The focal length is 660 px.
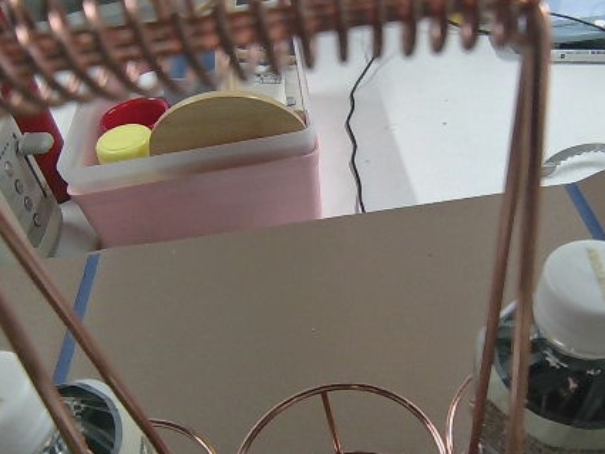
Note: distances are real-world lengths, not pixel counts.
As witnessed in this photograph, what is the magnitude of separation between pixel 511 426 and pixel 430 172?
63.4 cm

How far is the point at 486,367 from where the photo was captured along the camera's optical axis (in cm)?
16.1

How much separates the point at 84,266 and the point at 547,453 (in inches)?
17.44

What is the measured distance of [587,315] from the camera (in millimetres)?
168

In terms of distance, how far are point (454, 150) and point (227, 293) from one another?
15.30 inches

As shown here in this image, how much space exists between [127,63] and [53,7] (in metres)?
0.011

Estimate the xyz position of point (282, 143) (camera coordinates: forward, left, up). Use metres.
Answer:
(0.622, 0.018, 0.078)

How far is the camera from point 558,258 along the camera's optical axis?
0.602ft

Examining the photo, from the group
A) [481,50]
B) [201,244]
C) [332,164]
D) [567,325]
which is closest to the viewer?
[567,325]

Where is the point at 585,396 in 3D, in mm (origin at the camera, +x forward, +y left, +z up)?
(182, -81, -48)

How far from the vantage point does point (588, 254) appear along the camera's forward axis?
0.596 feet

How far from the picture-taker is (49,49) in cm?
8.8

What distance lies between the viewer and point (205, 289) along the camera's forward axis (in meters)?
0.513

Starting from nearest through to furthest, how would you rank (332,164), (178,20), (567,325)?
(178,20)
(567,325)
(332,164)

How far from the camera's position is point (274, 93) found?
28.55 inches

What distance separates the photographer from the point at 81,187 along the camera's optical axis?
2.073 ft

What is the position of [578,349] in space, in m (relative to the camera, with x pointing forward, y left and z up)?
(0.176, -0.076, -0.034)

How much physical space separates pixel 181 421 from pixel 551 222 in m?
0.312

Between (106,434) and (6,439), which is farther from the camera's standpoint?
(106,434)

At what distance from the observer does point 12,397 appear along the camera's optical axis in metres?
0.182

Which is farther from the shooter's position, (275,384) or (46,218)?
(46,218)

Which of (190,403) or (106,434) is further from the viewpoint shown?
(190,403)
